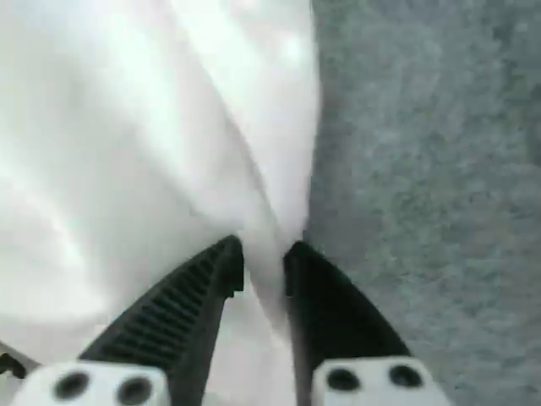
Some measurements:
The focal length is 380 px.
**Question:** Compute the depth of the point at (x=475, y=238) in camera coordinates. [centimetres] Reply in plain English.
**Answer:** In this image, the depth of the point at (x=475, y=238) is roughly 12 centimetres.

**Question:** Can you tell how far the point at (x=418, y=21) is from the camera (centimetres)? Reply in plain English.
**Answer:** The distance from the camera to the point at (x=418, y=21) is 9 centimetres.

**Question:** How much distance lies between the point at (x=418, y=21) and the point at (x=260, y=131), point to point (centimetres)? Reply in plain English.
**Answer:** From the point at (x=418, y=21) to the point at (x=260, y=131) it is 5 centimetres.

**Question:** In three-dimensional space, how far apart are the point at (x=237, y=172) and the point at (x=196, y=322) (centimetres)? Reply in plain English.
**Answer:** distance from the point at (x=237, y=172) to the point at (x=196, y=322) is roughly 4 centimetres

